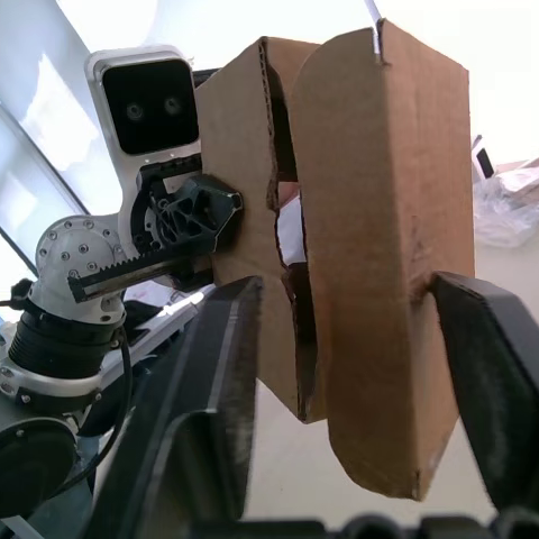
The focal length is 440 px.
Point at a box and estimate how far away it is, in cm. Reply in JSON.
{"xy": [368, 128], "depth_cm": 8.8}
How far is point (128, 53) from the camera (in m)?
0.192
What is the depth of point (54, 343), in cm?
26.4
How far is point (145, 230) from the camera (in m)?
0.208
